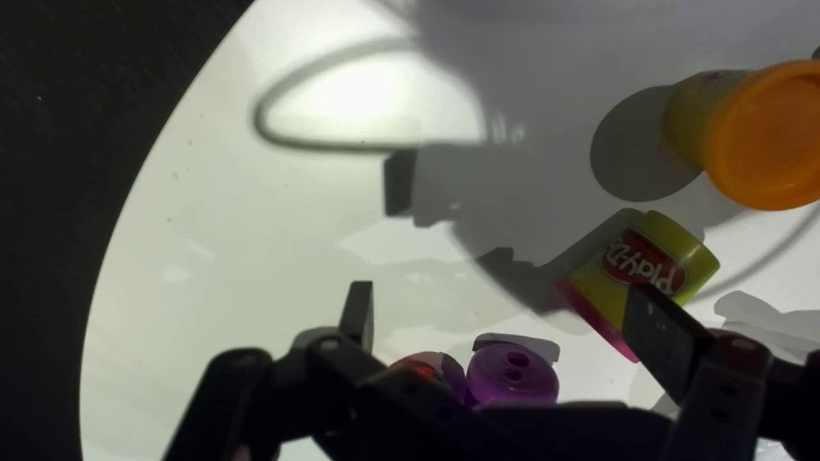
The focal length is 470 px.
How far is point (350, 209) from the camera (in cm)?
23.4
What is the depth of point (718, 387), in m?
0.092
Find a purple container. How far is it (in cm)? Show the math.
Pixel: (510, 375)
Edges: (466, 374), (555, 373)
Size in pixels = √((555 − 466)² + (374 − 373)²) = 89 px
Physical size ≈ 4.3 cm
Distance from the camera = focal length × physical size ÷ size in pixels = 470 × 4.3 ÷ 89 = 22.7 cm
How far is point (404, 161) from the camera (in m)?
0.222
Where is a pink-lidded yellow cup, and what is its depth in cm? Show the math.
Pixel: (658, 257)
Edges: (591, 326), (681, 227)
Size in pixels = √((681 − 591)² + (326 − 227)²) = 134 px
Physical size ≈ 5.7 cm
Distance from the camera = focal length × physical size ÷ size in pixels = 470 × 5.7 ÷ 134 = 20.0 cm
